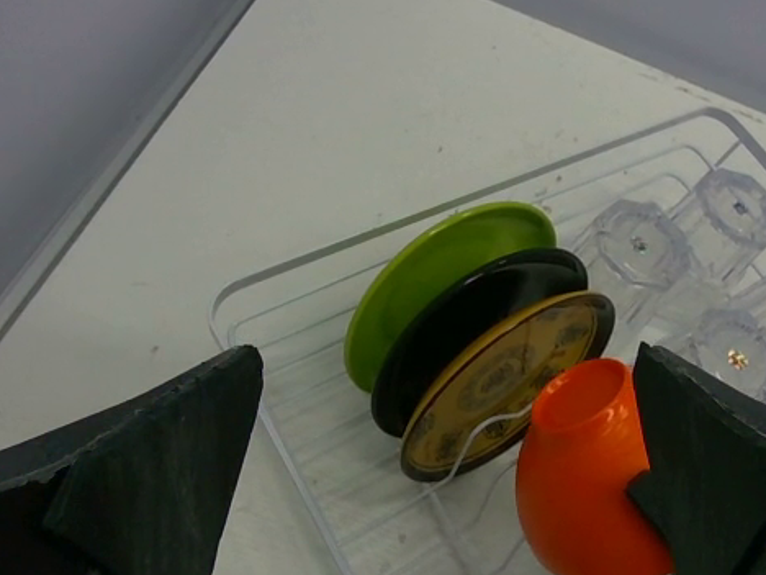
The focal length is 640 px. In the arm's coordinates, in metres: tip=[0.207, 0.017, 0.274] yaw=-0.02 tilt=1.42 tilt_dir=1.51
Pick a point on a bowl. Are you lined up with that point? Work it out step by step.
Bowl: pixel (598, 480)
Where the gripper would land if lowered straight down: (341, 573)
Offset right in the picture ≈ 0.086 m
Offset up in the picture ≈ 0.014 m
Picture right, in the arm's axes = (cos(yaw), sin(yaw)) = (cos(-0.02), sin(-0.02)) = (1.000, -0.020)
Picture up, in the arm's axes = (-sin(yaw), cos(yaw)) = (0.020, 1.000)
Move = offset right × picture right + offset up × picture up = 0.086 × (1.000, -0.020) + 0.014 × (0.020, 1.000) = (0.086, 0.012) m
Goal = tip + move = (0.207, 0.017) + (0.086, 0.012) = (0.293, 0.029) m
Distance to move = √(0.086² + 0.012²) = 0.087 m
Lined up (within 0.02 m)? 0.087 ≥ 0.02, so no
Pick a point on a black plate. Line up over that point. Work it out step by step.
Black plate: pixel (467, 333)
Where the gripper would land if lowered straight down: (341, 573)
Offset right in the picture ≈ 0.040 m
Offset up in the picture ≈ 0.094 m
Picture right, in the arm's axes = (cos(yaw), sin(yaw)) = (cos(-0.02), sin(-0.02)) = (1.000, -0.020)
Picture up, in the arm's axes = (-sin(yaw), cos(yaw)) = (0.020, 1.000)
Move = offset right × picture right + offset up × picture up = 0.040 × (1.000, -0.020) + 0.094 × (0.020, 1.000) = (0.042, 0.093) m
Goal = tip + move = (0.207, 0.017) + (0.042, 0.093) = (0.249, 0.110) m
Distance to move = √(0.042² + 0.093²) = 0.102 m
Lined up before the move (within 0.02 m)? 0.102 ≥ 0.02, so no
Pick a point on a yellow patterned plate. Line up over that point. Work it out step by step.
Yellow patterned plate: pixel (508, 389)
Where the gripper would land if lowered straight down: (341, 573)
Offset right in the picture ≈ 0.077 m
Offset up in the picture ≈ 0.090 m
Picture right, in the arm's axes = (cos(yaw), sin(yaw)) = (cos(-0.02), sin(-0.02)) = (1.000, -0.020)
Picture up, in the arm's axes = (-sin(yaw), cos(yaw)) = (0.020, 1.000)
Move = offset right × picture right + offset up × picture up = 0.077 × (1.000, -0.020) + 0.090 × (0.020, 1.000) = (0.079, 0.088) m
Goal = tip + move = (0.207, 0.017) + (0.079, 0.088) = (0.286, 0.105) m
Distance to move = √(0.079² + 0.088²) = 0.118 m
Lined up before the move (within 0.02 m)? 0.118 ≥ 0.02, so no
